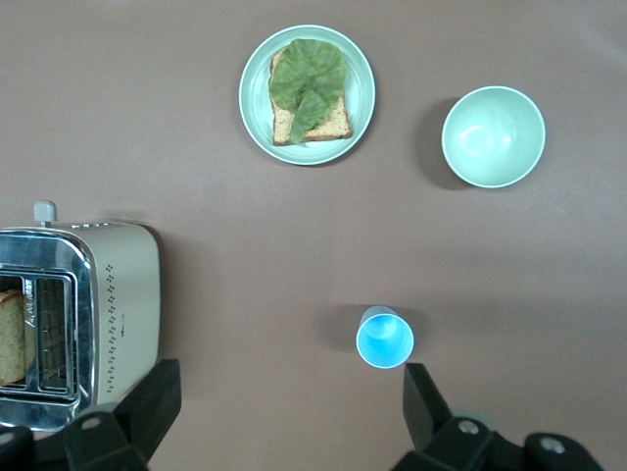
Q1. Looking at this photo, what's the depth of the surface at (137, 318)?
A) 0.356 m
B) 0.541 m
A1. B) 0.541 m

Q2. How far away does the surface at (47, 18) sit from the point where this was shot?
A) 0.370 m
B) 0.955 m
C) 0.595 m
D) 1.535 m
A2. C) 0.595 m

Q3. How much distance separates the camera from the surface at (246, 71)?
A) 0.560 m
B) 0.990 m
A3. A) 0.560 m

